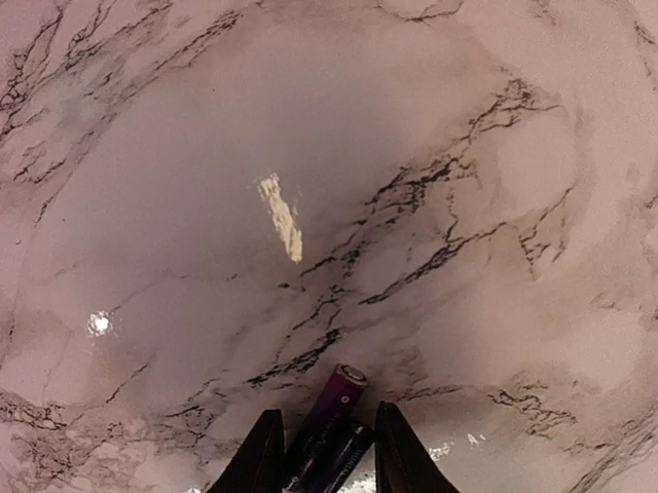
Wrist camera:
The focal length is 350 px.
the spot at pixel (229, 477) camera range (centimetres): 5.9
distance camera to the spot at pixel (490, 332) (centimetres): 9.4
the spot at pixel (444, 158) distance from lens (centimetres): 9.4
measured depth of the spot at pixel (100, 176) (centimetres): 9.7
